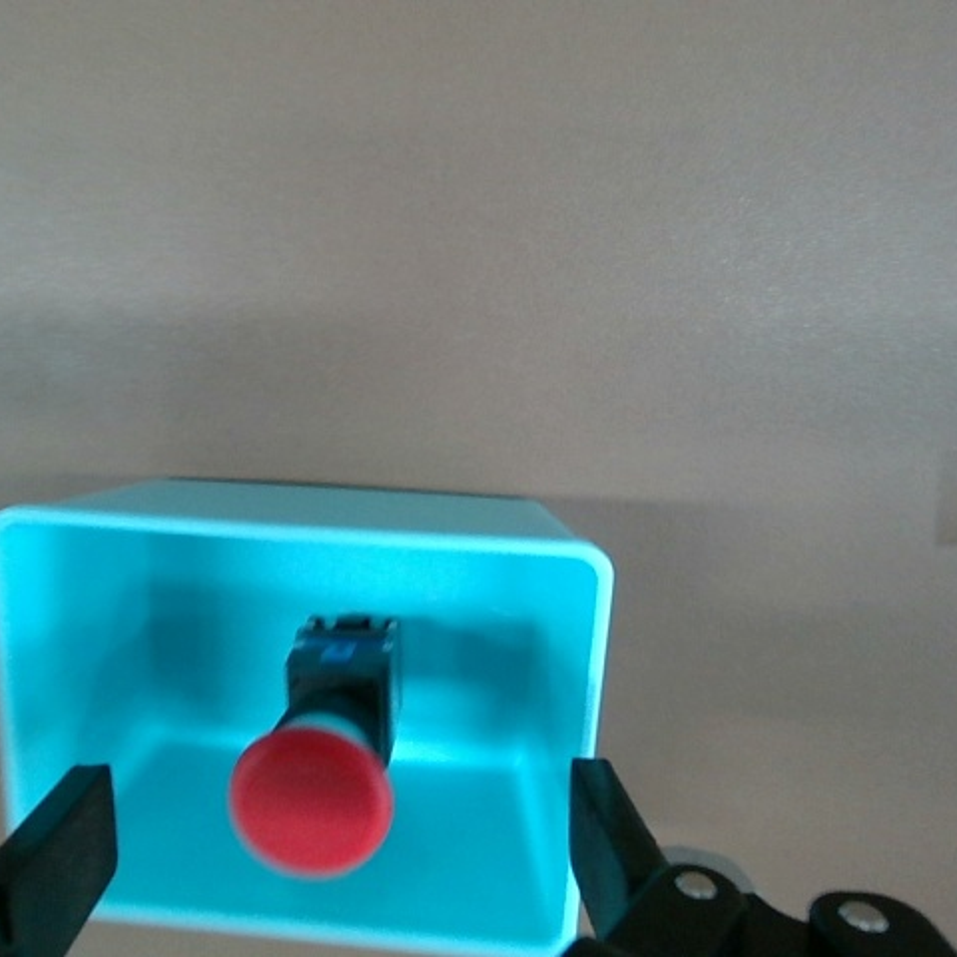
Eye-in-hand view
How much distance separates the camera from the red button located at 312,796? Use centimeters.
17.9 cm
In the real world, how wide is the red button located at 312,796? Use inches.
1.5 in
